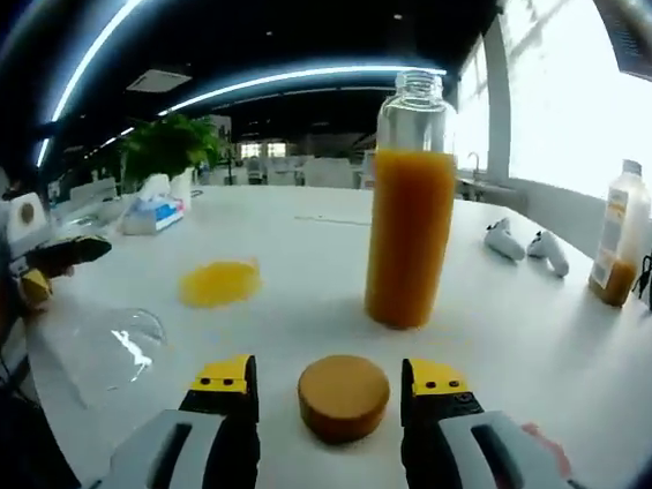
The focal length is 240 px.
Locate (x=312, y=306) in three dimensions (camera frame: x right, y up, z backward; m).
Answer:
(-0.013, -0.057, -0.222)

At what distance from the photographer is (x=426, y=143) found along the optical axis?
150 millimetres

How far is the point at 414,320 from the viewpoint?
19.3 centimetres

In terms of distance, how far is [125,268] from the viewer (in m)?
0.28

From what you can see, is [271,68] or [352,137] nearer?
[271,68]

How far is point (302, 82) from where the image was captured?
396.1cm

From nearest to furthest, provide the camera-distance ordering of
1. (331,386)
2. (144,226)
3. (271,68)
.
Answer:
(331,386), (144,226), (271,68)

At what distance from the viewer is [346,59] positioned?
10.307 feet

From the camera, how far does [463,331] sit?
0.582 feet

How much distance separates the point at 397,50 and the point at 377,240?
405.8 cm

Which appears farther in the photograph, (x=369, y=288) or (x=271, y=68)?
(x=271, y=68)

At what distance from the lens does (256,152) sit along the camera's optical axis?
4.97 metres

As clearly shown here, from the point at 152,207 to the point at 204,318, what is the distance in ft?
1.28

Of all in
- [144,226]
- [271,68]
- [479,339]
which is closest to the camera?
[479,339]

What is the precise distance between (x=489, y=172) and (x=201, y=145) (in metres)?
2.55

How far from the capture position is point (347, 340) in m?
0.18

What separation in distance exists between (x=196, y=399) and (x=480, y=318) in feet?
0.75

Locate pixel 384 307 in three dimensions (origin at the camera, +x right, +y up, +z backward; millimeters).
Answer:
(49, -53, -198)

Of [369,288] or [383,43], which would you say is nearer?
[369,288]

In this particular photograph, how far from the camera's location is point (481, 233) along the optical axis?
46.3 centimetres

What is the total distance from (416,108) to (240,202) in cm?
69.1

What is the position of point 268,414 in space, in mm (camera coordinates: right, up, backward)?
(-34, -97, -112)

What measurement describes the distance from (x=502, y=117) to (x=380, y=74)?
111.49 inches
